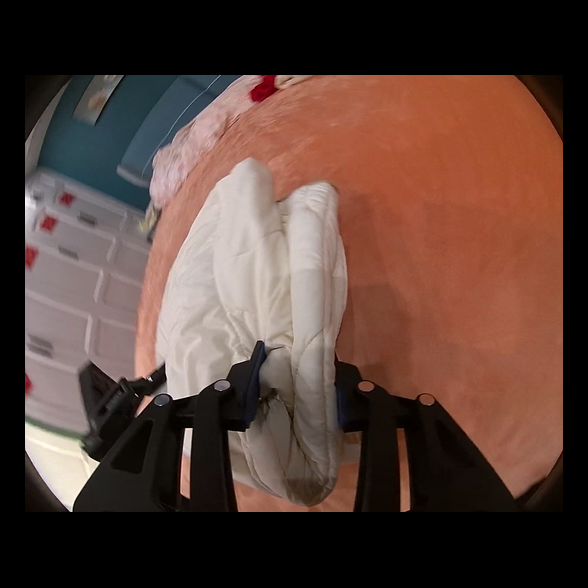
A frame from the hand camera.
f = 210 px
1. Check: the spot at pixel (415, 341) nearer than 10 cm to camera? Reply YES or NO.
NO.
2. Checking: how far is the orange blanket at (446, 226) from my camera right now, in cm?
13 cm.
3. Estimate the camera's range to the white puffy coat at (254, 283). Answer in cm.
14 cm.
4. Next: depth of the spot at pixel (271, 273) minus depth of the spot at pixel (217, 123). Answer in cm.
-69 cm.
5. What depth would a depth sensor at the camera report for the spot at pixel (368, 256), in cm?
17 cm.
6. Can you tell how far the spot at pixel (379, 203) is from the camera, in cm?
17 cm.
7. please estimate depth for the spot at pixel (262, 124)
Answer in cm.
50 cm.
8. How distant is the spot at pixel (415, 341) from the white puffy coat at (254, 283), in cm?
12 cm.
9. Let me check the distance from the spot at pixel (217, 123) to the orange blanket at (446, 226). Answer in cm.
127 cm.
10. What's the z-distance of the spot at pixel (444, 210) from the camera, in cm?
13 cm.
